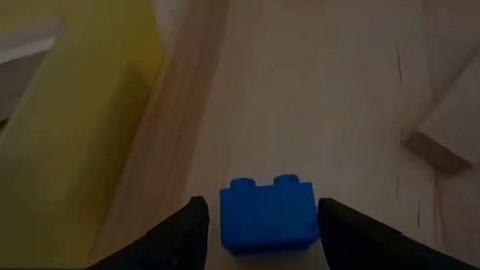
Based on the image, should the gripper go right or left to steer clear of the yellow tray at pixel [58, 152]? right
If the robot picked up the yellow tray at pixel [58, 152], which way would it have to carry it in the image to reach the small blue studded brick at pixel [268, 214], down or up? down
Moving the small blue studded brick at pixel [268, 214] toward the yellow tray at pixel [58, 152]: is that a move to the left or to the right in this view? left
